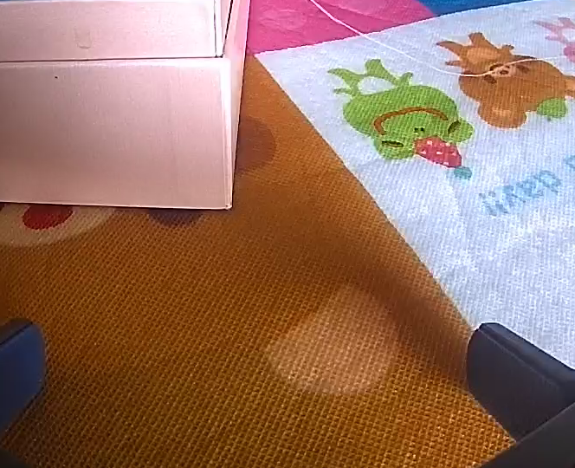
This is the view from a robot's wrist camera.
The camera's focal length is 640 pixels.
What's the depth of the surface at x=82, y=332 in this frame, in cm? A rough figure will do.
About 16 cm
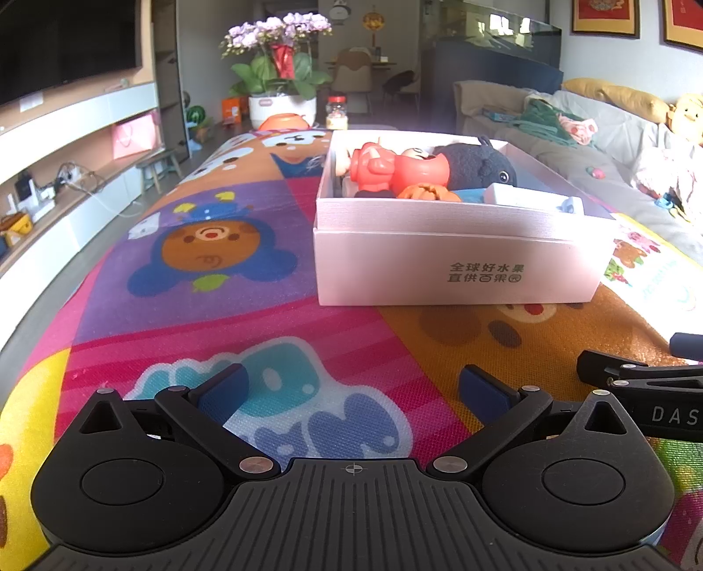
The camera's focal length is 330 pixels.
What's the depth of the surface at x=512, y=168 in this frame, in cm? A rough figure will do.
About 26 cm
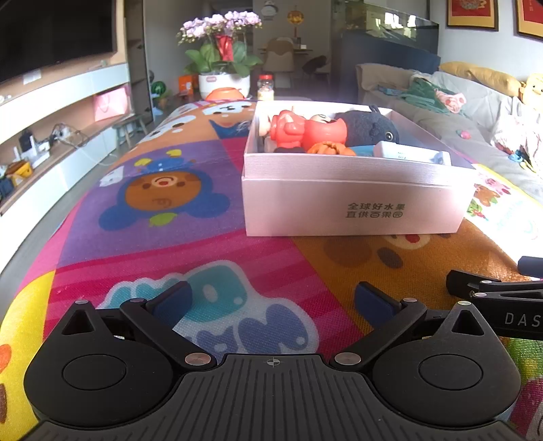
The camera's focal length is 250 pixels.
What's the depth of the surface at x=255, y=228 in this frame, in cm? A rough figure will do.
About 19 cm
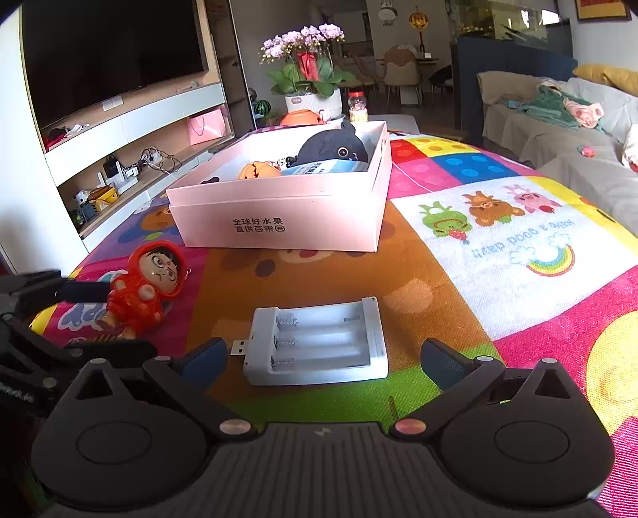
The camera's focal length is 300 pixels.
What's the depth of the surface at x=198, y=470 in this frame, in cm? A rough figure will do.
About 4 cm
